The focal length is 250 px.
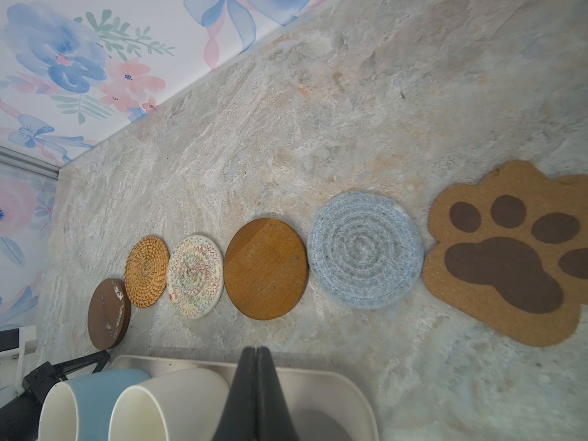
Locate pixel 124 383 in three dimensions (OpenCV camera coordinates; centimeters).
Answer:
(-20.9, 19.0, 27.5)

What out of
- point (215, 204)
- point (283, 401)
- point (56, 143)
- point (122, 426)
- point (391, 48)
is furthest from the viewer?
point (56, 143)

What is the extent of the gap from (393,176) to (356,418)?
209mm

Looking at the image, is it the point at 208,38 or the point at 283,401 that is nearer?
the point at 283,401

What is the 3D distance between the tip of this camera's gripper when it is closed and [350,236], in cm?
18.3

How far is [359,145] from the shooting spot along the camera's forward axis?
28.2 cm

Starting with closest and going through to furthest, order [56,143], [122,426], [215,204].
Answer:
1. [122,426]
2. [215,204]
3. [56,143]

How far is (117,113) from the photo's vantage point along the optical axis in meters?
0.48

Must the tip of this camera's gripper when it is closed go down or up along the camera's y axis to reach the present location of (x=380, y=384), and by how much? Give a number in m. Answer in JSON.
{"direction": "down", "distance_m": 0.083}

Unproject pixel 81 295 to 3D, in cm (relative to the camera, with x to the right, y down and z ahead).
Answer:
(-41.9, 14.0, 42.7)

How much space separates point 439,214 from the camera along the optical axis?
0.776 ft

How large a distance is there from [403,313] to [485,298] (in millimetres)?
57

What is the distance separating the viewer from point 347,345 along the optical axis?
0.804 feet

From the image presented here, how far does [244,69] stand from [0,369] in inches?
20.55

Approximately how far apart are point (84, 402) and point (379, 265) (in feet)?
1.08

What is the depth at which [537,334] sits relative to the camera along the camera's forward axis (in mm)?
200

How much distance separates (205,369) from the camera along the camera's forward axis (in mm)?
270

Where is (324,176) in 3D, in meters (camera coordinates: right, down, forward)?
(0.031, -0.047, 0.289)

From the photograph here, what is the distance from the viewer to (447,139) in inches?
9.93

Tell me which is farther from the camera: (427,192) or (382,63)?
(382,63)

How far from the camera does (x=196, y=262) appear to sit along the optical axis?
12.84 inches

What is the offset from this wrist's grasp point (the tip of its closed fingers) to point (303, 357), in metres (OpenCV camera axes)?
(0.024, 0.081, 0.164)

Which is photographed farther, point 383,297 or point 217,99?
point 217,99

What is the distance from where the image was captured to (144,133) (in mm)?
448

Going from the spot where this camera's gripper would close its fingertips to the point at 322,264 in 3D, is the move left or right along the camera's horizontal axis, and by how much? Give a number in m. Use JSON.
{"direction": "right", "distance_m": 0.043}

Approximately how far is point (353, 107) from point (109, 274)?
47.1 cm

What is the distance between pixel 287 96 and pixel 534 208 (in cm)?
26.6
